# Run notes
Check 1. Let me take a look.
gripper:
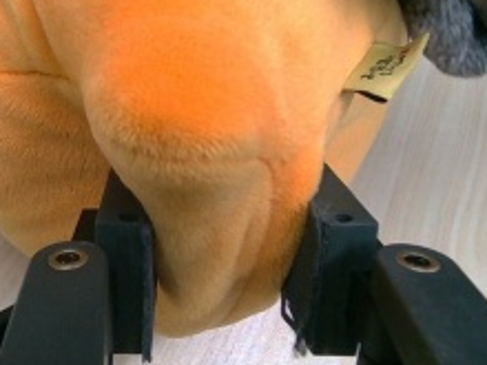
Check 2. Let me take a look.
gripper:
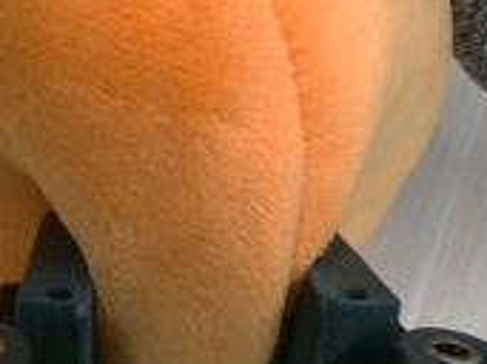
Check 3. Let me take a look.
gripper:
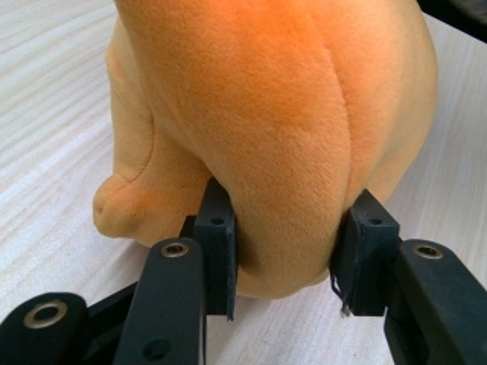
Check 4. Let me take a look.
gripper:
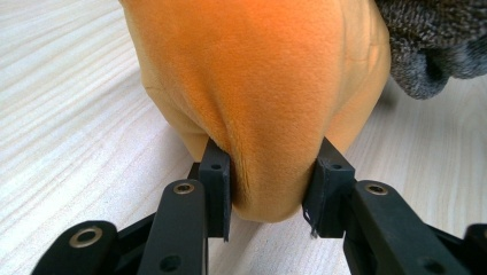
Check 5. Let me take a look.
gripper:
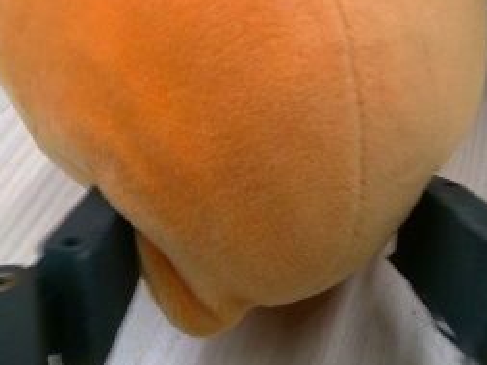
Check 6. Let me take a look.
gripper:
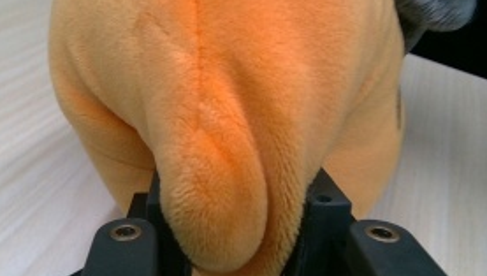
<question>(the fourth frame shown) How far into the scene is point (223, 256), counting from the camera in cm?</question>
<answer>11.8 cm</answer>
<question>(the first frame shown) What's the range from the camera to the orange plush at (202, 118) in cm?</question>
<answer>6.7 cm</answer>
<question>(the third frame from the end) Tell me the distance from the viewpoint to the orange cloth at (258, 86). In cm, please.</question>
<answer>6.9 cm</answer>
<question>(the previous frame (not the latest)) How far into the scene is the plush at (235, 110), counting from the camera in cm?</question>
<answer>6.0 cm</answer>
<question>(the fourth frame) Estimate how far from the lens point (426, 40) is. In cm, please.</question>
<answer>13.7 cm</answer>
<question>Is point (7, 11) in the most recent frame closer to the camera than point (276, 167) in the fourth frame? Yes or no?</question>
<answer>No</answer>
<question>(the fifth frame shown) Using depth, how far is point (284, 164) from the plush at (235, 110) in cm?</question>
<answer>1.1 cm</answer>
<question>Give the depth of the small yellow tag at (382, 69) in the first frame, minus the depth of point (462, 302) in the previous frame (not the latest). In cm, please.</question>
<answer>2.7 cm</answer>
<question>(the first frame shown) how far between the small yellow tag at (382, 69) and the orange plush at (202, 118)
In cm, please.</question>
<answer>4.7 cm</answer>
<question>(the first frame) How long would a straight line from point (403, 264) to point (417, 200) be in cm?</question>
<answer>15.0 cm</answer>
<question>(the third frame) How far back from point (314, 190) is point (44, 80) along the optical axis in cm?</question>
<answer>11.7 cm</answer>
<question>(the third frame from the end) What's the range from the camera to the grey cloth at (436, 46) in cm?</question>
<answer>13.8 cm</answer>
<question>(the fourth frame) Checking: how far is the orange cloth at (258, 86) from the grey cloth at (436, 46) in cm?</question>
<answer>13.0 cm</answer>
